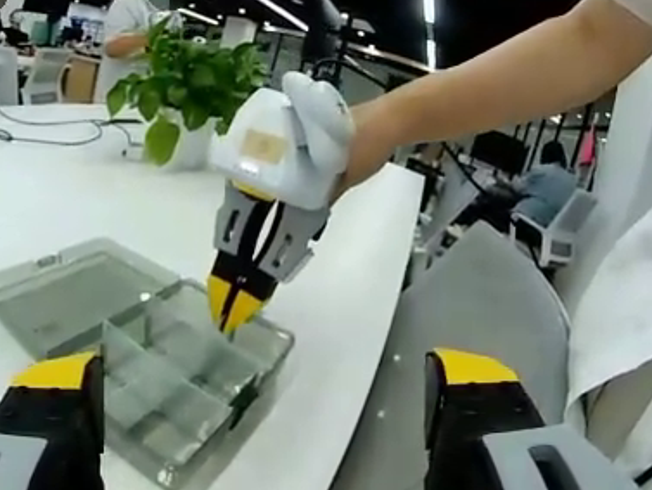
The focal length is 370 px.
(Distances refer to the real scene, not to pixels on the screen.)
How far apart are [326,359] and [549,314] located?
0.704ft

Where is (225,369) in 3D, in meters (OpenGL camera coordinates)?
(-0.081, -0.108, -0.290)

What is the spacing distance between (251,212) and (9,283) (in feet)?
0.729

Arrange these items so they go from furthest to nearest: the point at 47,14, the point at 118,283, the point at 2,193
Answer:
the point at 47,14
the point at 2,193
the point at 118,283

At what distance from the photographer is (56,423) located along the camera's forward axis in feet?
0.205

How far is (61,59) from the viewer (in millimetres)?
1957

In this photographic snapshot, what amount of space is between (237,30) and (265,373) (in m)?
5.650

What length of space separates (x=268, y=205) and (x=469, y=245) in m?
0.322

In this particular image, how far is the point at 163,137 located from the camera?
61.8cm

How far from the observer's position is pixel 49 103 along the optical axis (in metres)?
2.044

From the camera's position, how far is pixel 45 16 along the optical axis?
2.208m

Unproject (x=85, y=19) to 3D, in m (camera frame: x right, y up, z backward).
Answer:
(-3.600, 3.424, -3.898)

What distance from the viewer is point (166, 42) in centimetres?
60.8

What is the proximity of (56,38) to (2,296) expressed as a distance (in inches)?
149.23

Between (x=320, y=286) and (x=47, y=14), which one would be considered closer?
(x=320, y=286)

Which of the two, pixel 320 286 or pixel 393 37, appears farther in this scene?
pixel 393 37

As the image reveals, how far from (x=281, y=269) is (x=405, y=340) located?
0.734 feet

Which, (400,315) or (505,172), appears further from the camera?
(505,172)

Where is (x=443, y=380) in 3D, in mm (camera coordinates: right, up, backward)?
(36, -40, -100)

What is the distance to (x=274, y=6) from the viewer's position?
4.643 meters

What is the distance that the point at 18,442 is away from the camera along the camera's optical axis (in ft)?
0.167

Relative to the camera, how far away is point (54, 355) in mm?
183

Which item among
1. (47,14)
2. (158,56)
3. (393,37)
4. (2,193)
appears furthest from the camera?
(393,37)
